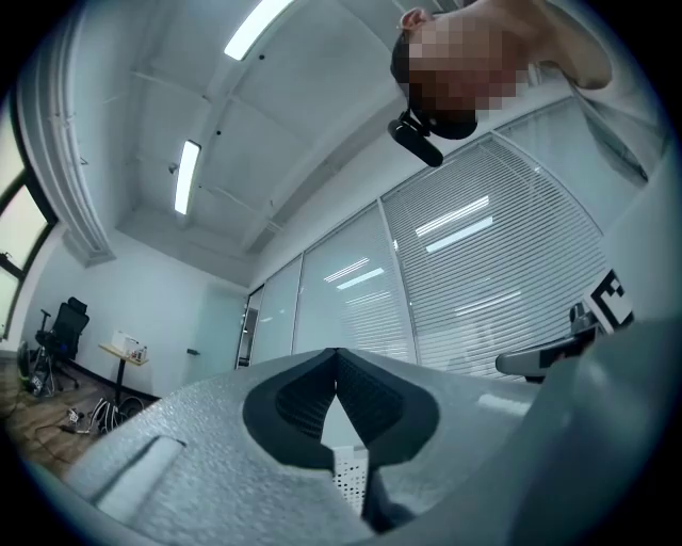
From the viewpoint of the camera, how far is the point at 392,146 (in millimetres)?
1472

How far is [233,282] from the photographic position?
3.002m

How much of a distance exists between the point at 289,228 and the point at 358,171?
4.922 feet

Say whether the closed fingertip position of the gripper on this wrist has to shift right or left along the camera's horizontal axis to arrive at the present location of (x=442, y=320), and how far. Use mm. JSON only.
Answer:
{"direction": "right", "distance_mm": 489}

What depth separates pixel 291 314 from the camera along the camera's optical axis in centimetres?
162.3

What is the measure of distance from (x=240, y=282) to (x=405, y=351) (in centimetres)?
342.8

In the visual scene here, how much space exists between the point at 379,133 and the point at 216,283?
372.1cm

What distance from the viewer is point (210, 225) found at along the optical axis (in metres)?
2.776

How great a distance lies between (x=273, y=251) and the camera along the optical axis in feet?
9.325

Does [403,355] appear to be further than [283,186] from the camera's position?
No

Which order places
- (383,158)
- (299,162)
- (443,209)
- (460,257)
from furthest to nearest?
(299,162), (383,158), (443,209), (460,257)

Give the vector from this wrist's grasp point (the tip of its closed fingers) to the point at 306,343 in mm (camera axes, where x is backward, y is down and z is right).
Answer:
(-1172, 561, -294)

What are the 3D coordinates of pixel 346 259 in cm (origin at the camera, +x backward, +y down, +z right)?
(-135.5, -10.2, 5.7)

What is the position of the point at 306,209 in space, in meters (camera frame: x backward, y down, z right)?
(-2.432, -0.988, -0.536)

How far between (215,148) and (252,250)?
7.659 feet

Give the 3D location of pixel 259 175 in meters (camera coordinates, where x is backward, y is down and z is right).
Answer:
(-2.060, -1.448, -1.211)

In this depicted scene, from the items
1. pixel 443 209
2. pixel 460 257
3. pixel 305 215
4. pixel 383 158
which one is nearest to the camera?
pixel 460 257

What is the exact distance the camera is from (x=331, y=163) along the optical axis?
205.3 centimetres

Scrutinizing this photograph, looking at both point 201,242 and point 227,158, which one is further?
point 201,242

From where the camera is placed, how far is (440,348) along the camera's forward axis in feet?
2.106

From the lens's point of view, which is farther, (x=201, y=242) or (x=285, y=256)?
(x=201, y=242)

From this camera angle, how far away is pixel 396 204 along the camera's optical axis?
1182 millimetres

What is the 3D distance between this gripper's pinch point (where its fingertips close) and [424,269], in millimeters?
877

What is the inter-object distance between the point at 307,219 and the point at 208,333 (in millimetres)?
2642

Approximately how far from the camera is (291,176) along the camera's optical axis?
81.43 inches

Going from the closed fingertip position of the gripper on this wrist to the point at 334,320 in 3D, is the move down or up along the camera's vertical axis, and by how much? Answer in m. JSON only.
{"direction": "down", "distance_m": 0.316}

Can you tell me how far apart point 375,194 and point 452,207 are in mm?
705
